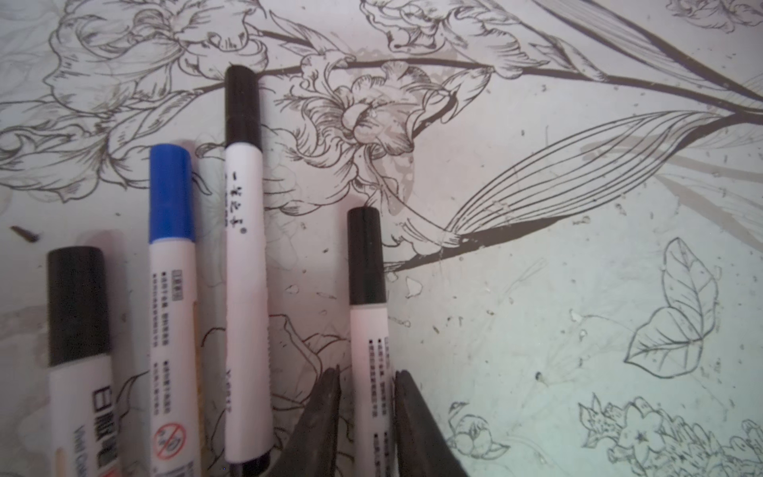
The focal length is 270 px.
Question: If something is placed just left of the thick black-capped pen at pixel <78, 351> in the picture, is it on the side of the thick black-capped pen at pixel <78, 351> that faces the slim black-capped pen at pixel <245, 247>?
Answer: no

Question: To make the slim black-capped pen at pixel <245, 247> bump the straddled pen at pixel <368, 330> by a sideways shove, should the shove go rightward or leftward, as the camera sees it?
Answer: rightward

Question: If this photo were mirrored by mistake, on which side of the thick black-capped pen at pixel <78, 351> would the straddled pen at pixel <368, 330> appear, left or right?
Answer: left

Question: Suppose the arm on whichever side of the frame is closer handles the blue-capped pen at pixel <171, 289>. Is that the left-side arm?
Answer: yes

Question: If detections are sorted by top-left-origin y in ascending order, which comes first, the straddled pen at pixel <368, 330> or the slim black-capped pen at pixel <245, 247>?
Answer: the slim black-capped pen

